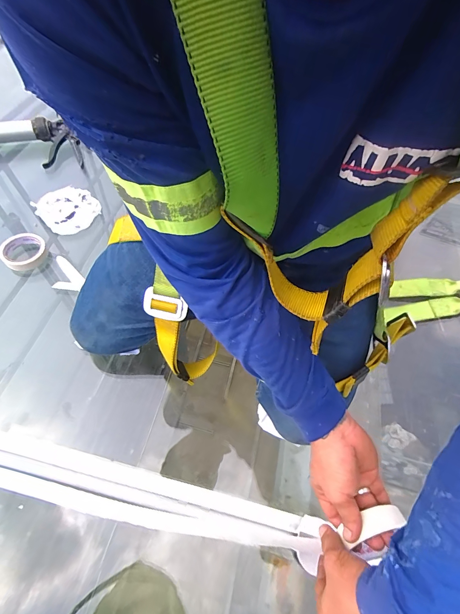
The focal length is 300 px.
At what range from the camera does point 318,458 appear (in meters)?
0.36

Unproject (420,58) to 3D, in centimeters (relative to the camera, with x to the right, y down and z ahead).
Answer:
(9.0, -11.8, 14.3)

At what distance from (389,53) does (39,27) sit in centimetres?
16.7

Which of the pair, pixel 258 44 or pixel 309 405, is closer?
pixel 258 44

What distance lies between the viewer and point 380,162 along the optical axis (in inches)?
7.38

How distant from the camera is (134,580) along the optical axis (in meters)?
0.60

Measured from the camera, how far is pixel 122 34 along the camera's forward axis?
14.6 cm

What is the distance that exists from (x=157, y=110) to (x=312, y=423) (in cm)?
33.0

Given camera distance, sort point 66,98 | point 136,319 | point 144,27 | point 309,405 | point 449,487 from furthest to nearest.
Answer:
point 136,319 → point 309,405 → point 449,487 → point 66,98 → point 144,27

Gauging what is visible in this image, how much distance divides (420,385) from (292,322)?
0.60 metres

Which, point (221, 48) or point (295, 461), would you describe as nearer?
point (221, 48)

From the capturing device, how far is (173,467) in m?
1.17

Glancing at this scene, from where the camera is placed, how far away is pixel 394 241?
0.663 feet

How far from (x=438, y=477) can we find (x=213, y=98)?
0.33 m

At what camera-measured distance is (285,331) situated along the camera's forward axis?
34.4 cm

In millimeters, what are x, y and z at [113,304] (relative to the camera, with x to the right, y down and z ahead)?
(-189, -4, 487)

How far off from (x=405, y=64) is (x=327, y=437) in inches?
13.13

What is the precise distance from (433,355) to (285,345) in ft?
2.08

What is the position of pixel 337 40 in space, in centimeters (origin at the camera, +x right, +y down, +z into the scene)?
(5.0, -12.3, 13.9)

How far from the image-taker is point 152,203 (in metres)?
0.24

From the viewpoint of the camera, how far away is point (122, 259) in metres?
0.47

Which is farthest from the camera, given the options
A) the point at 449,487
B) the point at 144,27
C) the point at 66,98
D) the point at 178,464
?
the point at 178,464

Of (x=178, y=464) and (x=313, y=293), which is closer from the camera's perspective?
(x=313, y=293)
